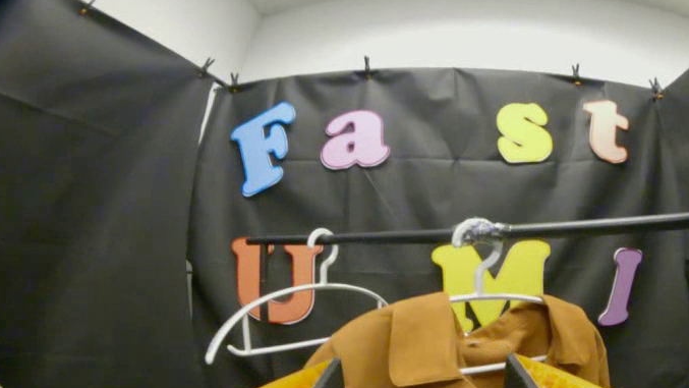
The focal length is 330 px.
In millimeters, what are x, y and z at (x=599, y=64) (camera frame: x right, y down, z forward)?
(1300, -860, 1207)

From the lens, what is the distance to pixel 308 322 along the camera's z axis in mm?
820

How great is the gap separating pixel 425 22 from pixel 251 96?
119.5 centimetres

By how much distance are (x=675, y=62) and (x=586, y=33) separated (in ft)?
2.000

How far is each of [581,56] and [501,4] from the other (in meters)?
0.673

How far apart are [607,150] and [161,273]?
1.375 meters

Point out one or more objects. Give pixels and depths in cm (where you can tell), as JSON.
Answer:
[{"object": "black rail", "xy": [592, 224], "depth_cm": 21.4}, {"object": "white wire hanger", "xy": [491, 295]}]

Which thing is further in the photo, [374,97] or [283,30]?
[283,30]

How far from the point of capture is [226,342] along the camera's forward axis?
0.855 meters

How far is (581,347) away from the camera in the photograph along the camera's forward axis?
0.220 metres

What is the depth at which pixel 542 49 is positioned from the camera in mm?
1351

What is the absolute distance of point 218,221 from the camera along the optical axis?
975mm

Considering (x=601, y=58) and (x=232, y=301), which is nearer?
(x=232, y=301)

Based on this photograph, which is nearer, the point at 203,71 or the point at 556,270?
the point at 556,270

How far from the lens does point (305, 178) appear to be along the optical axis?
38.28 inches

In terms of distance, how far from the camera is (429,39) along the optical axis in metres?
1.585

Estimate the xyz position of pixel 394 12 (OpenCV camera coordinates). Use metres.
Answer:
(0.230, -1.332, 1.768)

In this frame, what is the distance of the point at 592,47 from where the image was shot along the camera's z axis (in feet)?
4.082
